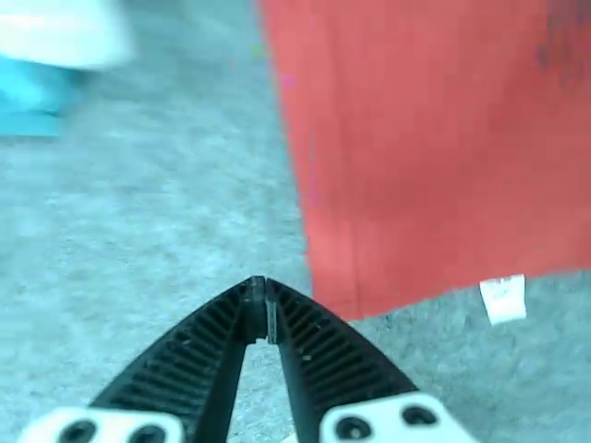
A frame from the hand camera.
From where the picture was taken, the point at column 401, row 403 is about 3 inches away.
From the viewpoint of this photo, the point at column 128, row 102 is 6 inches away.
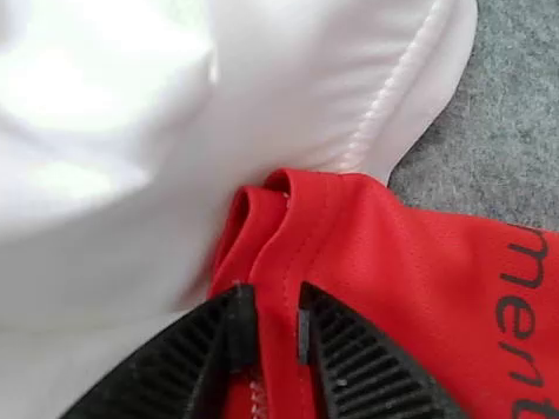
From where the picture was taken, the point at column 488, row 341 is about 5 inches away.
From the viewpoint of this photo, the point at column 94, row 64 is 3 inches away.
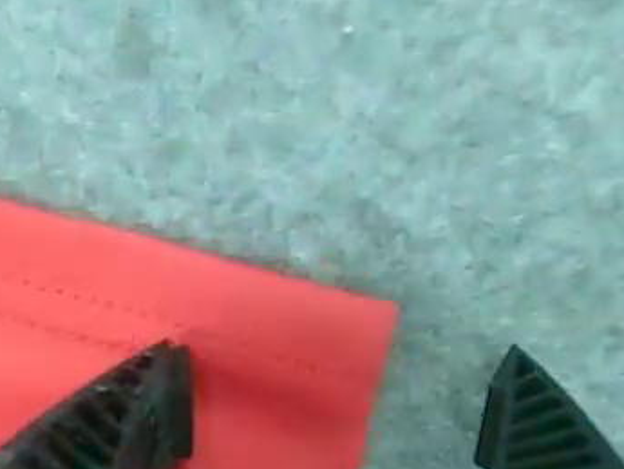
From where the picture was taken, the point at column 161, row 348 is about 5 inches away.
From the viewpoint of this photo, the point at column 201, row 167 is 5 inches away.
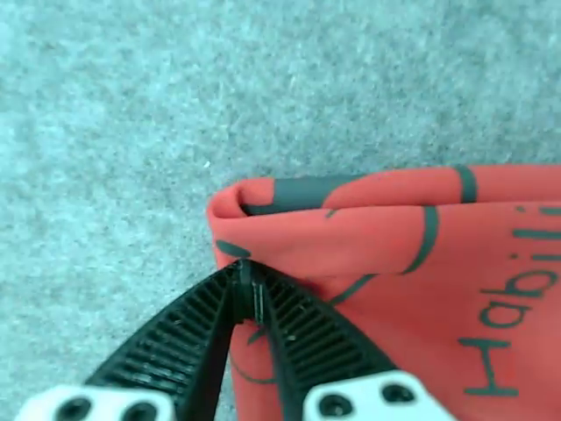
From where the picture was taken, the point at column 214, row 211 is about 4 inches away.
From the viewpoint of this photo, the point at column 306, row 308 is 4 inches away.
